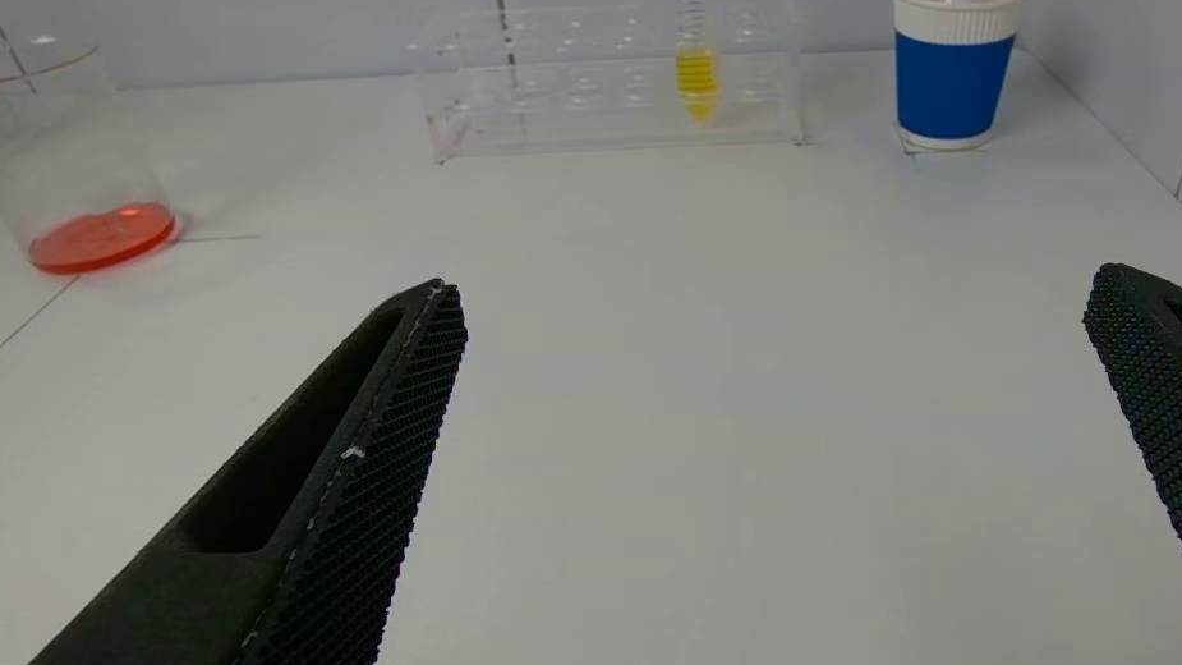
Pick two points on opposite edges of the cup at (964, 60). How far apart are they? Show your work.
Real span ≈ 6.3 cm
Edges: (896, 60), (1007, 60)
Apparent span = 1007 − 896 = 111 px
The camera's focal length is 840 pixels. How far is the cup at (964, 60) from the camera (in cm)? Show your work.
Depth = focal length × real span ÷ apparent span = 840 × 6.3 ÷ 111 = 47.7 cm
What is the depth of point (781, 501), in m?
0.293
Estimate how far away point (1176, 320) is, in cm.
10.5
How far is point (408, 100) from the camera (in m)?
0.626
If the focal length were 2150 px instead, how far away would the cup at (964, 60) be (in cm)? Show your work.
Depth = focal length × real span ÷ apparent span = 2150 × 6.3 ÷ 111 = 122.0 cm
